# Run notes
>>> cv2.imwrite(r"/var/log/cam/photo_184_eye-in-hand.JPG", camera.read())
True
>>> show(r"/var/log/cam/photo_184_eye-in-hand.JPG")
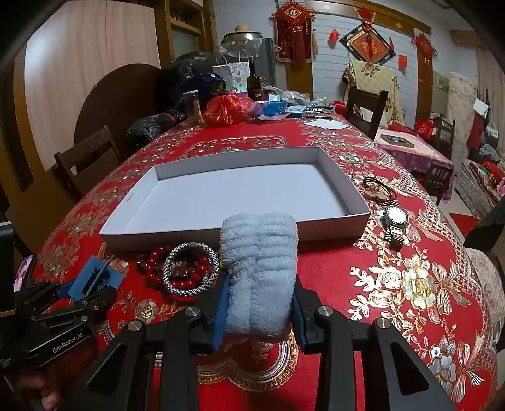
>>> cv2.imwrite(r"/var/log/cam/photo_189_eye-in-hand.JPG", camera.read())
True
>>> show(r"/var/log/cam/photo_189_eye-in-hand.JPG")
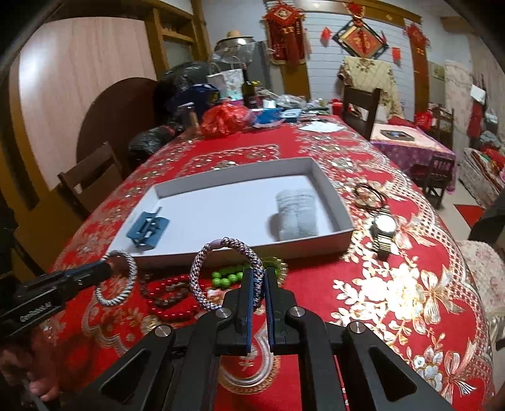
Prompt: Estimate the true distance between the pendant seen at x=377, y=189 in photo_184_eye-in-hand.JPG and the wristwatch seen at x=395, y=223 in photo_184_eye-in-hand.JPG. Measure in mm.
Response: 89 millimeters

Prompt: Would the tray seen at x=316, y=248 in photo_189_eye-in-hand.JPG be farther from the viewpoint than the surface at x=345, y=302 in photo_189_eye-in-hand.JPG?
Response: Yes

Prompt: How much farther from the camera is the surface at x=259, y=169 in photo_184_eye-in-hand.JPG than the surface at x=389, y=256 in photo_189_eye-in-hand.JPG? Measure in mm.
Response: 162 millimeters

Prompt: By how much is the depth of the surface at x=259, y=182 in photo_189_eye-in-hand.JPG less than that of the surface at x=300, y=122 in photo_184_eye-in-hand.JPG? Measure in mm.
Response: 287 millimeters

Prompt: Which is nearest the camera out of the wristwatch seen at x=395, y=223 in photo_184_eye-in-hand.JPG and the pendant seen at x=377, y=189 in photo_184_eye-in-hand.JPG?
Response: The wristwatch

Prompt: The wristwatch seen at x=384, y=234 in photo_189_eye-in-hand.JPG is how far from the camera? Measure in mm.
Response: 206 millimeters

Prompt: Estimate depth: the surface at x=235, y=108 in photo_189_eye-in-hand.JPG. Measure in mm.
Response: 742 millimeters

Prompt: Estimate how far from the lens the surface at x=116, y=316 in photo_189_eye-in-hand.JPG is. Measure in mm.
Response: 186 millimeters

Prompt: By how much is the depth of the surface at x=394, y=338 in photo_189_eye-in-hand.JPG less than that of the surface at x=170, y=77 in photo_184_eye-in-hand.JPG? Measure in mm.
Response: 926 millimeters

